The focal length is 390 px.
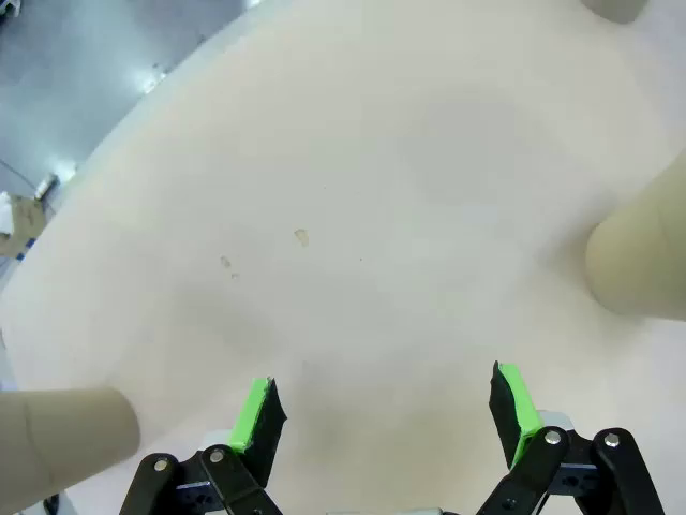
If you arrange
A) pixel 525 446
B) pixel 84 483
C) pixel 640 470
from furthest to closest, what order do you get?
pixel 84 483 > pixel 525 446 > pixel 640 470

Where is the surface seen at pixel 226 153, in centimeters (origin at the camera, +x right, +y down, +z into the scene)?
(-9.0, -8.5, 28.3)

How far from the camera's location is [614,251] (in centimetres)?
16.6

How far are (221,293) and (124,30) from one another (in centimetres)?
212.6

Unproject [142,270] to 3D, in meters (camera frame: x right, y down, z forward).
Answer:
(-0.164, 0.005, 0.287)

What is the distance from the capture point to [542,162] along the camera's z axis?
0.23 metres

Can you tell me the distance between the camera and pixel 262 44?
0.29 metres

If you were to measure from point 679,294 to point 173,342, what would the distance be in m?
0.31

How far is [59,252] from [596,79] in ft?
1.64

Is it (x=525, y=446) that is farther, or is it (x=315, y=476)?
(x=315, y=476)

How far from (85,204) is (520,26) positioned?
1.366 ft

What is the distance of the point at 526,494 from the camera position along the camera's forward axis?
2.59 inches

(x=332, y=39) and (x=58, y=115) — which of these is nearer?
(x=332, y=39)

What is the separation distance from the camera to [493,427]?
0.719 ft

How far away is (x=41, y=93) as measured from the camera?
169.4cm

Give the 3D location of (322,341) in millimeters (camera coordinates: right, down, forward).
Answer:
(-14, 50, 249)

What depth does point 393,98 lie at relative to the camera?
260 millimetres

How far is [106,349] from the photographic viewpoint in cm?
28.8

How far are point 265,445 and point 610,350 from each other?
8.70 inches

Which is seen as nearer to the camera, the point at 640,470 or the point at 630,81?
the point at 640,470

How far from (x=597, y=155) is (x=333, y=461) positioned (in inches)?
10.96

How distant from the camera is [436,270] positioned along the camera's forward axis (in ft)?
0.79

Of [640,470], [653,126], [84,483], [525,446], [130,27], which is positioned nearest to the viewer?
[640,470]
